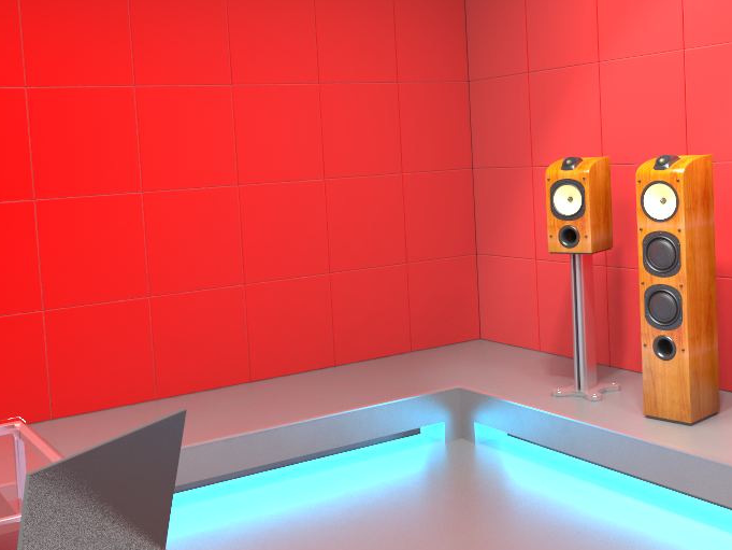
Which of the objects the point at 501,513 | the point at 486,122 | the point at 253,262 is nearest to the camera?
the point at 501,513

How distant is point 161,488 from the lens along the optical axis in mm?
1566

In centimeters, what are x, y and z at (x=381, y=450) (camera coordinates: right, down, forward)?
(7, 81, 447)

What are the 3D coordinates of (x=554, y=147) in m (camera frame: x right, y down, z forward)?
(0.97, -0.66, 4.95)

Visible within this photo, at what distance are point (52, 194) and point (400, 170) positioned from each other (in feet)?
6.27

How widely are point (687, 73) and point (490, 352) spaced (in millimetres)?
1841

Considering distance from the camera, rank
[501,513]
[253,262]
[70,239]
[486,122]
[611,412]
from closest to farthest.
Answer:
[501,513], [611,412], [70,239], [253,262], [486,122]

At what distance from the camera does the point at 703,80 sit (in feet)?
13.6

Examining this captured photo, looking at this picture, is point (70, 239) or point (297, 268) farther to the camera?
point (297, 268)

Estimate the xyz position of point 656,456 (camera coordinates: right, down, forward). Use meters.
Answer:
(1.07, 0.67, 3.60)

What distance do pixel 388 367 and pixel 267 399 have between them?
800mm

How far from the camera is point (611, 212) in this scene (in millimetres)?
4272

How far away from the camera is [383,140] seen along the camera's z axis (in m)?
5.18

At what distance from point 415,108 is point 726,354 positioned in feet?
6.86

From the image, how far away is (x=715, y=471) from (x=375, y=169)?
8.07ft

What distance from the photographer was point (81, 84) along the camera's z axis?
4.26 m

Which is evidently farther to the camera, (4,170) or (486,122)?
(486,122)

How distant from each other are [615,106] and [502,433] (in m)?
1.65

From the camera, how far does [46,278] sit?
426 cm

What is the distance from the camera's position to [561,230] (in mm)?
4187

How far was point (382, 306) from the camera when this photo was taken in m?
5.26

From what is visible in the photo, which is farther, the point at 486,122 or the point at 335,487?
the point at 486,122

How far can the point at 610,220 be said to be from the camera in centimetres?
427
